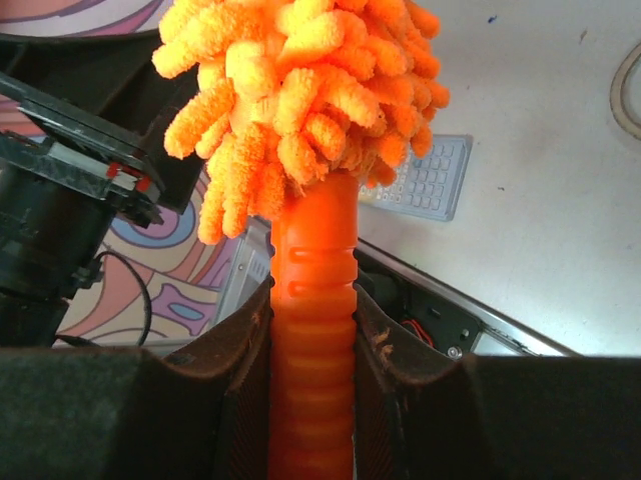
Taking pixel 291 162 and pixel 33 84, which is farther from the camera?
pixel 33 84

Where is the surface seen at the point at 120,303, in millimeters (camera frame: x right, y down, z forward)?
(-287, 86, 570)

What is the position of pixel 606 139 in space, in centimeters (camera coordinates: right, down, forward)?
(22.0, -8.1, 30.2)

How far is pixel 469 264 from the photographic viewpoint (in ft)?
1.209

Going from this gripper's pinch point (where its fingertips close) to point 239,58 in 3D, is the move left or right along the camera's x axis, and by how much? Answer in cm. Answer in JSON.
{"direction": "left", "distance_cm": 1.7}

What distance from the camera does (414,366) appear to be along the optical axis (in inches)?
2.86

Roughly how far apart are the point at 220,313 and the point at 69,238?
47.6 cm

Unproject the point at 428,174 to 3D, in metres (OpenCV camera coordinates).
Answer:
(0.108, -0.069, 0.394)

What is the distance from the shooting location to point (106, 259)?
1.763ft

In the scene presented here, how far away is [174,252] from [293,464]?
53.9 centimetres

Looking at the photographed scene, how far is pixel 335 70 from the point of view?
0.284 feet

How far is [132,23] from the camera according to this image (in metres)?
0.456

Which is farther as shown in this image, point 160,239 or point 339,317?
point 160,239

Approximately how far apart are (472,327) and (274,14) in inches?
12.86

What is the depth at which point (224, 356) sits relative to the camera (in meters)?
0.078

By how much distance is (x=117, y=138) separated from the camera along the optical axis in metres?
0.160

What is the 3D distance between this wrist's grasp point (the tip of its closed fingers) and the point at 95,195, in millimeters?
118

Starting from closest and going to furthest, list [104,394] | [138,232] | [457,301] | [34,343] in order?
[104,394], [34,343], [457,301], [138,232]

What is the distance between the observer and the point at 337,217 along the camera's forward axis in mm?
104

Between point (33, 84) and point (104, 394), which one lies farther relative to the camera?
point (33, 84)

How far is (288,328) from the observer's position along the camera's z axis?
0.102 m

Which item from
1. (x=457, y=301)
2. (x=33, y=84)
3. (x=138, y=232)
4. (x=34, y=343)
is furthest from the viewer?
(x=138, y=232)

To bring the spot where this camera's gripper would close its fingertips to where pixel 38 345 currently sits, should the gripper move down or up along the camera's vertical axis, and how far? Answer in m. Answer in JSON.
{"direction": "down", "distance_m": 0.035}

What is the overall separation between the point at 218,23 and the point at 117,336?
23.61 inches

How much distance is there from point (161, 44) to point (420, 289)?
305mm

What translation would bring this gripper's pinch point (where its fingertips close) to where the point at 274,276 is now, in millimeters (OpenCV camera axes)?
(-11, -8, -40)

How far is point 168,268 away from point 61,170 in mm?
432
